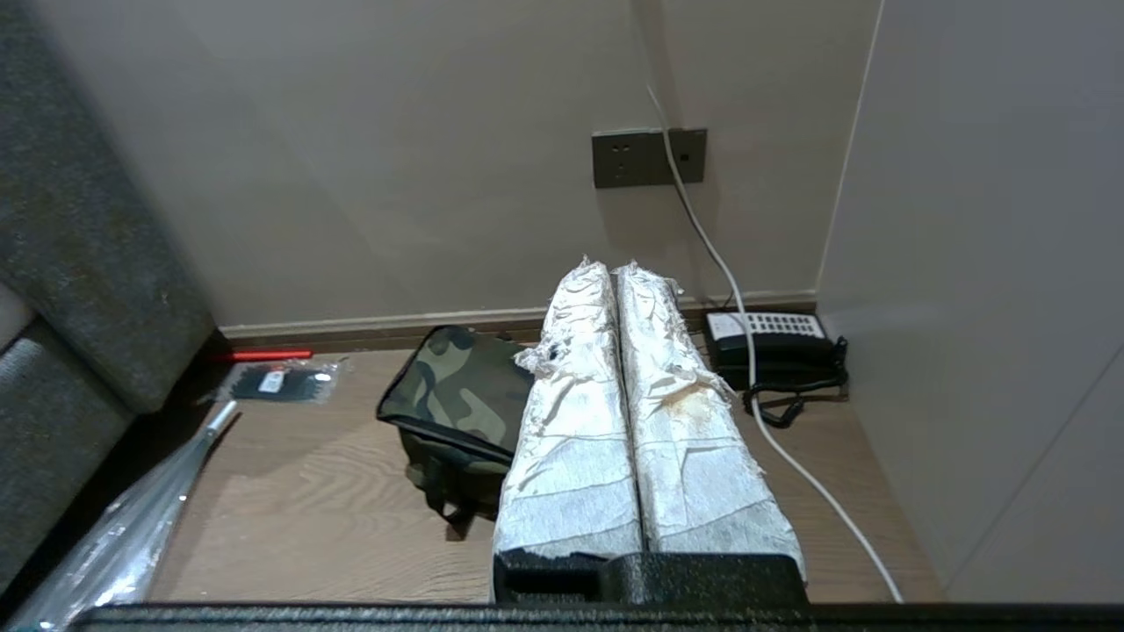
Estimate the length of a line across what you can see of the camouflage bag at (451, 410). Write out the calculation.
Physical size ≈ 25.0 cm
Endpoints: (426, 494), (475, 333)
Size in pixels = sqrt((475 - 426)^2 + (494 - 333)^2) = 168 px
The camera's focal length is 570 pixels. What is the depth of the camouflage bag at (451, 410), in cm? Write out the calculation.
Depth = focal length * physical size / size in pixels = 570 * 25.0 / 168 = 84.8 cm
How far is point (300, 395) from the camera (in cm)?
105.4
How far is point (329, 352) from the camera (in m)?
1.134
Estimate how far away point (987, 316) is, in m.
0.589
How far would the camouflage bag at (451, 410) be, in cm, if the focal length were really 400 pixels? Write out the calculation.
Depth = focal length * physical size / size in pixels = 400 * 25.0 / 168 = 59.5 cm
